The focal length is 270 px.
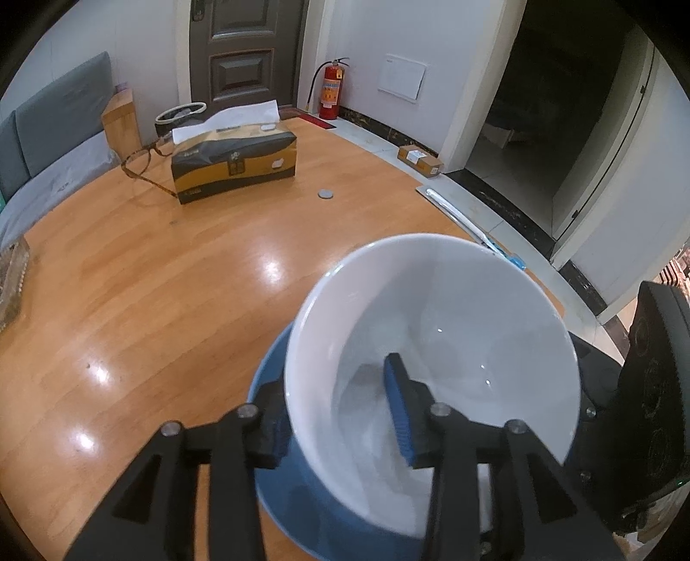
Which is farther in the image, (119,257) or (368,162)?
(368,162)

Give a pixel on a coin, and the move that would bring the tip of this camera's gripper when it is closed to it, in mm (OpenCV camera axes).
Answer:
(326, 193), offset (-23, -159, 186)

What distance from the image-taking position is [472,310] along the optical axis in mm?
123

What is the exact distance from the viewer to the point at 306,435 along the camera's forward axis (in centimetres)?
6.4

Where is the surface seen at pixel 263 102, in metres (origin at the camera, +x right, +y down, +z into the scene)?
(-0.625, -1.471, 1.590)

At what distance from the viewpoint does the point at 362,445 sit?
0.102 m

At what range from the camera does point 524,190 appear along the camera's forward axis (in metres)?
1.612

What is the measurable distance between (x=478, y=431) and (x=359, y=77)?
2.024m

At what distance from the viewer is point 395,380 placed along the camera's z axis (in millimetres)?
94

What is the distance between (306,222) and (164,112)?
1.420 m

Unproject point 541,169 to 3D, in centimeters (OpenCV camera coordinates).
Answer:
(217.5, -135.2, 208.6)

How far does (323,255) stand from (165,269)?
0.529ft

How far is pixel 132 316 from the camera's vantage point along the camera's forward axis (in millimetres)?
183

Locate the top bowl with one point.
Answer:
[431, 345]

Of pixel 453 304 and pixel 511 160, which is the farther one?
pixel 511 160

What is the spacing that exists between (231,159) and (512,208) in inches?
66.11

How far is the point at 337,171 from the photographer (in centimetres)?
35.2

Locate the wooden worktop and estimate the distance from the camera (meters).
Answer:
(151, 281), 0.208 meters

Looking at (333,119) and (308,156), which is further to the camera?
(333,119)

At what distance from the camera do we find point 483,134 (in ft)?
7.392
